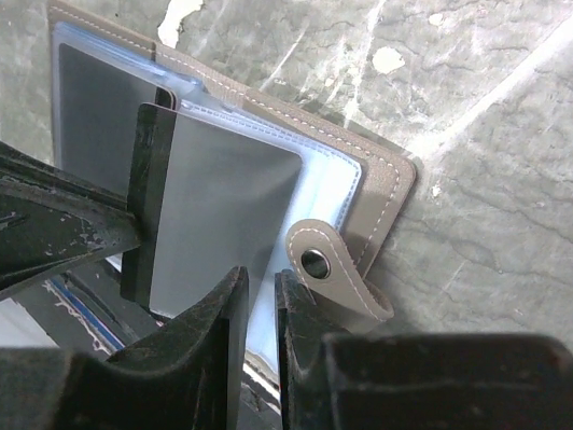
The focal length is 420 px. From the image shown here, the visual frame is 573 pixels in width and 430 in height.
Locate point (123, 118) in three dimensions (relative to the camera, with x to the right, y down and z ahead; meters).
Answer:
(-0.060, -0.036, 0.156)

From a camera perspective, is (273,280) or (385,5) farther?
(273,280)

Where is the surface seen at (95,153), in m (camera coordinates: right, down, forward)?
(-0.078, -0.025, 0.171)

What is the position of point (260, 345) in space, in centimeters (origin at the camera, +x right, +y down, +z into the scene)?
(-1.1, 5.2, 16.6)

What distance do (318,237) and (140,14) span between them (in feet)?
0.382

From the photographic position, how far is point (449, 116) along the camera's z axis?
111mm

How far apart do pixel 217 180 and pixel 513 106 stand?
3.42 inches

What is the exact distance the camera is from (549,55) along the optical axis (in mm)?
95

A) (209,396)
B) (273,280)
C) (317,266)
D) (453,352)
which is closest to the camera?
(453,352)

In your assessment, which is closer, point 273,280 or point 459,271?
point 459,271

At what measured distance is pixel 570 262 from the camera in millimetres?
103

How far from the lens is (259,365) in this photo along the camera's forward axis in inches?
7.00

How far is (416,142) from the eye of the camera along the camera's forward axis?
0.385ft

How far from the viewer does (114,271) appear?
0.228 meters

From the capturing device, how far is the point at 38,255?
0.142 metres

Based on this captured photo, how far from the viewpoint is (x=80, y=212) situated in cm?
13.7

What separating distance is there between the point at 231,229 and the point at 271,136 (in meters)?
0.036

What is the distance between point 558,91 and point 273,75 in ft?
0.262

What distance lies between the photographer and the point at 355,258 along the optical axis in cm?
13.3

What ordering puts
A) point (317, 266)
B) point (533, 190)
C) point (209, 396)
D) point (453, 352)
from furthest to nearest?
point (317, 266)
point (533, 190)
point (209, 396)
point (453, 352)

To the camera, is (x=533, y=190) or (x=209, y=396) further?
(x=533, y=190)

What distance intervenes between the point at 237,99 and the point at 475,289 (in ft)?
0.301

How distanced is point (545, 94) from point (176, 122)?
0.102m
